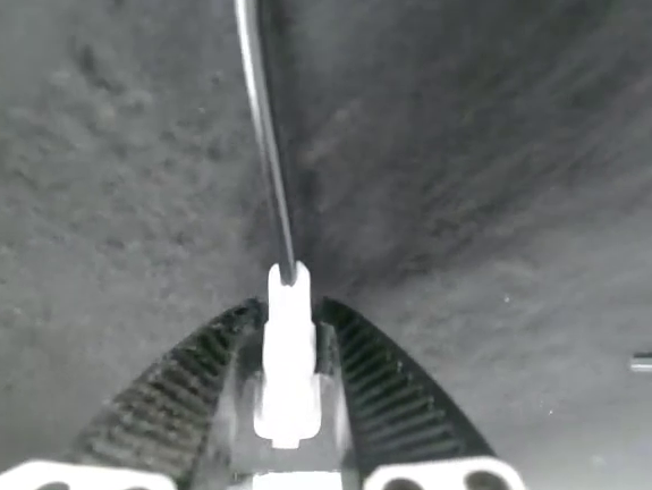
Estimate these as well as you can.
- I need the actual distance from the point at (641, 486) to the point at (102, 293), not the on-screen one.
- 34.5 cm.
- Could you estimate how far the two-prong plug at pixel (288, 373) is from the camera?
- 11.5 cm.
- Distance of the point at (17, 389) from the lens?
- 15.9 cm.
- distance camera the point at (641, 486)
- 32.1 cm.
